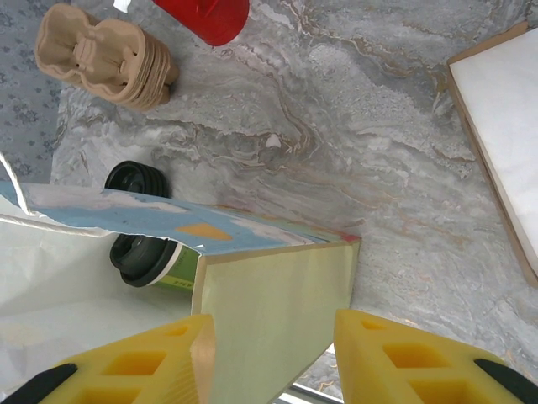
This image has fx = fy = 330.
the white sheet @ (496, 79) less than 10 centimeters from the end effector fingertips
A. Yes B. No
B. No
